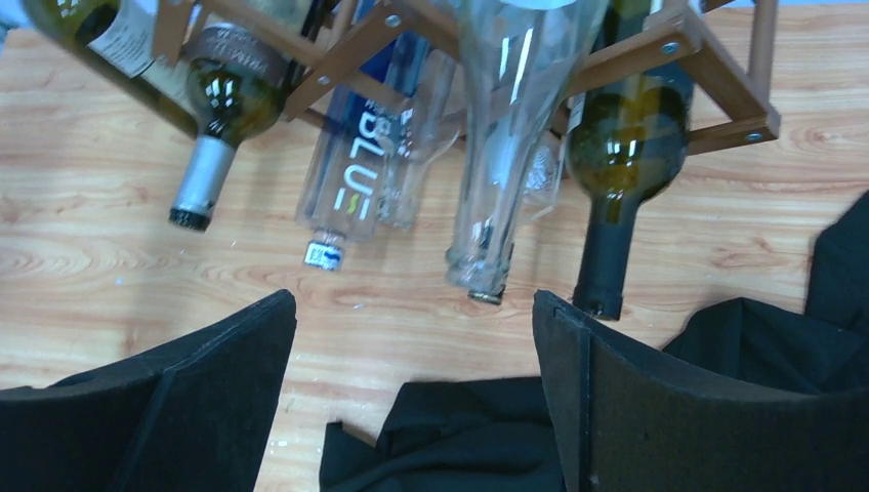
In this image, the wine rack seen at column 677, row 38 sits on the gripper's right.
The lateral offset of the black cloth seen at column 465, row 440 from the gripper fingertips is 3.4 cm right.
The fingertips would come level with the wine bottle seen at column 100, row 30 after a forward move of 28.3 cm.
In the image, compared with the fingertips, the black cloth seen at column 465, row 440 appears lower.
